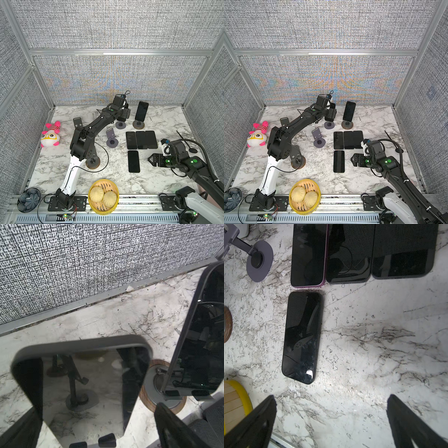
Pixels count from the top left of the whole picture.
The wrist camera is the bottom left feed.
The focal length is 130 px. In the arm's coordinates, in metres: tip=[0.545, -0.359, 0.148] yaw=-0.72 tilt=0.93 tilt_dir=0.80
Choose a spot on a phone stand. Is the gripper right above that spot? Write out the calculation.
Phone stand: at (107, 439)
Where the gripper would land: (97, 411)
Gap right in the image ~ 0.016 m
Gap up in the image ~ -0.029 m
Image right, in the arm's axes = (cos(yaw), sin(yaw)) = (cos(-0.72), sin(-0.72)) = (0.752, -0.659)
Image up, in the arm's axes = (-sin(yaw), cos(yaw)) = (0.659, 0.752)
Move = gap right * image right + gap up * image up = 0.016 * (0.752, -0.659) + (-0.029) * (0.659, 0.752) = (-0.007, -0.032) m
New position = tip + move = (0.545, -0.359) + (-0.007, -0.032) = (0.538, -0.391) m
Distance to move = sqrt((-0.007)**2 + (-0.032)**2) = 0.033 m
Lined up (within 0.02 m)? 0.033 >= 0.02, so no
